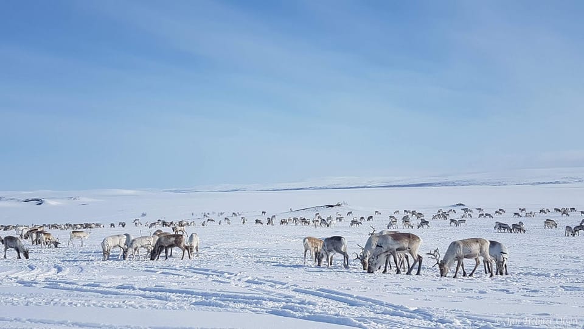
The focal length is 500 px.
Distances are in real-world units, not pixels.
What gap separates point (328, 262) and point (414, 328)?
990 centimetres

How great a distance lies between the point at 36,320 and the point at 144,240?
42.8 ft

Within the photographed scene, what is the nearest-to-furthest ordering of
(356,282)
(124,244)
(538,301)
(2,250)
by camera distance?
(538,301), (356,282), (124,244), (2,250)

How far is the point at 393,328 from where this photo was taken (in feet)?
27.3

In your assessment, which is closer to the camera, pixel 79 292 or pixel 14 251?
pixel 79 292

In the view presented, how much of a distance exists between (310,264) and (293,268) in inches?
79.7

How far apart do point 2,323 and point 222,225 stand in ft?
122

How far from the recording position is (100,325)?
859 cm

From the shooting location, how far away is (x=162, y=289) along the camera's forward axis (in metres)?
12.1

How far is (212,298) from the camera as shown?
433 inches

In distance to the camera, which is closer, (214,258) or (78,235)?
(214,258)

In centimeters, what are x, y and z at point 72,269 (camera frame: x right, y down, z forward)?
(-731, 350, 1666)

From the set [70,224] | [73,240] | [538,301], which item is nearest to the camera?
[538,301]

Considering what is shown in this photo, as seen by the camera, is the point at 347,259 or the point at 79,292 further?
the point at 347,259

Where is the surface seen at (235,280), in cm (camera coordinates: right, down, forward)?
(-156, 317, 1369)

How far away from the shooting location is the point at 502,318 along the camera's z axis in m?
8.92

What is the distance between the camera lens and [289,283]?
13.1 m

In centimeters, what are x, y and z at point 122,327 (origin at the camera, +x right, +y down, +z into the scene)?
(-285, 273, 839)

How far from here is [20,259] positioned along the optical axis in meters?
21.4

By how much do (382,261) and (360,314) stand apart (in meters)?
7.47

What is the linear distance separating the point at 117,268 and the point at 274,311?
9.01m

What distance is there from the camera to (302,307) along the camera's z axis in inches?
392

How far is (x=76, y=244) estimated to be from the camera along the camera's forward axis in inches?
1150
